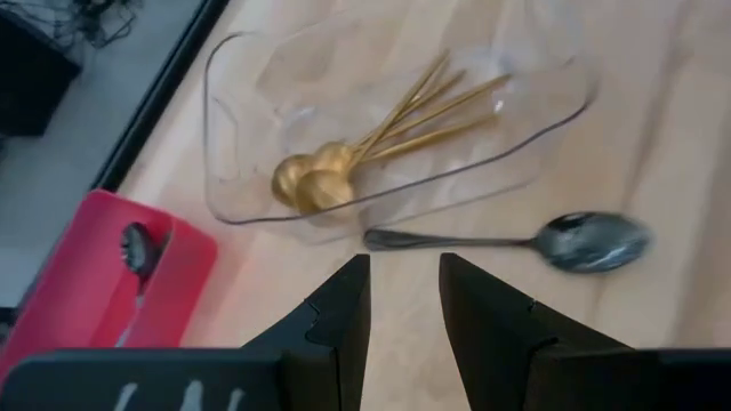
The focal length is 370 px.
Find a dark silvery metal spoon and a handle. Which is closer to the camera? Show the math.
Dark silvery metal spoon: pixel (587, 243), depth ≈ 25.5 cm
Handle: pixel (382, 240), depth ≈ 31.8 cm
Compare the depths: 25.5 < 31.8
Closer to the camera: dark silvery metal spoon
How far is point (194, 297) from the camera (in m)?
0.348
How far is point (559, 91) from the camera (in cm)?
31.7
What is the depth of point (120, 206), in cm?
36.0
